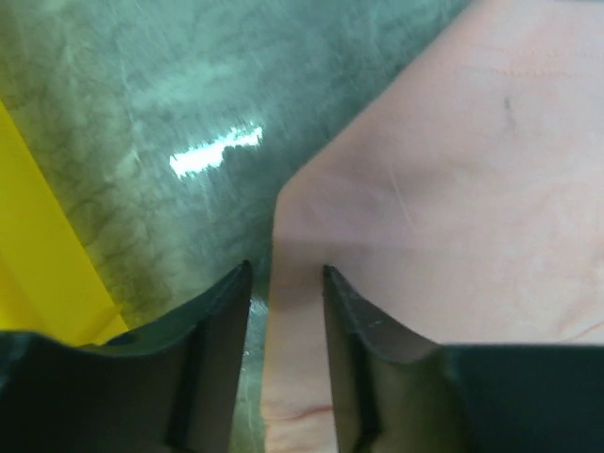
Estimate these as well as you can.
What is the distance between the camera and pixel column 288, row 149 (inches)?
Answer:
5.5 inches
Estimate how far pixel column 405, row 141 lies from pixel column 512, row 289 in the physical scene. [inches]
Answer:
3.2 inches
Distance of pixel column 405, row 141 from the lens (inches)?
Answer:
5.5 inches
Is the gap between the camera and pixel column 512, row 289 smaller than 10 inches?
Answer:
yep
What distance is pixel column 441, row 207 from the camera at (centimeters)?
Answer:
14.7 centimeters
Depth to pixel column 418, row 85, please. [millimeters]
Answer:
133 millimeters
